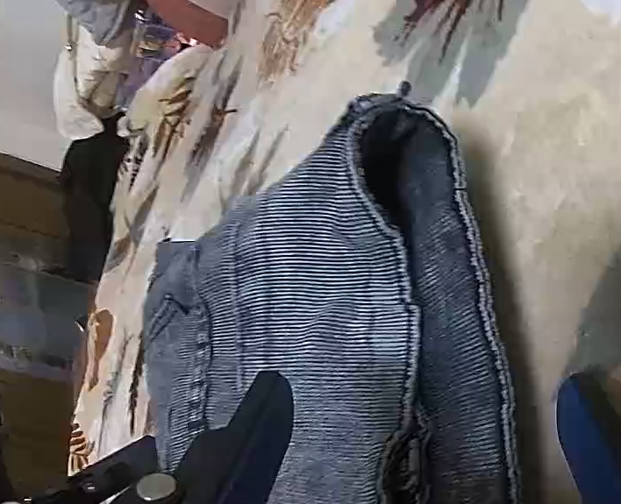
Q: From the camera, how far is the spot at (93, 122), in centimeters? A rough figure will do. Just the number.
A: 93
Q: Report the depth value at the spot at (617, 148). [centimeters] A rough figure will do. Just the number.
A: 12
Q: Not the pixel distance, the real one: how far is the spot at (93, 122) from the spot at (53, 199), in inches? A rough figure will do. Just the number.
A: 26
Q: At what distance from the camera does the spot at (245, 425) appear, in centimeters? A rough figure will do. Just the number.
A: 10
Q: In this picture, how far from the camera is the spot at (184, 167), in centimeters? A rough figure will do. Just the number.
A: 62
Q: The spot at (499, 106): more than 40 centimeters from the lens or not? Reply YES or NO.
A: NO
